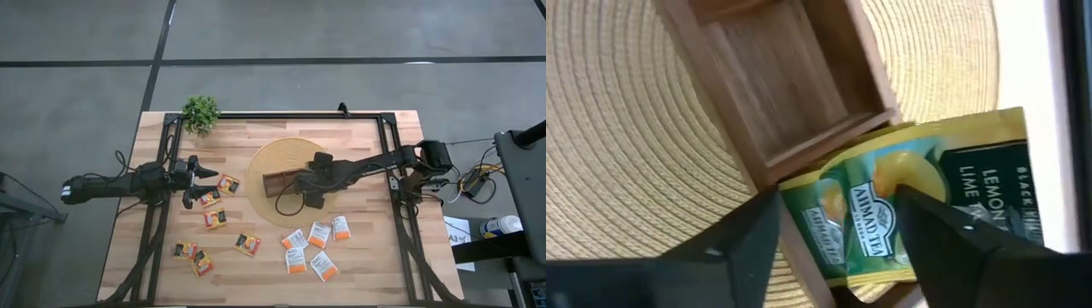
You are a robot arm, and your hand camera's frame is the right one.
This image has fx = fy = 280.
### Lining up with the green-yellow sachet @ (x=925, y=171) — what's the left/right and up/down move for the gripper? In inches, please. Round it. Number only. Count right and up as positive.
[1, 1]

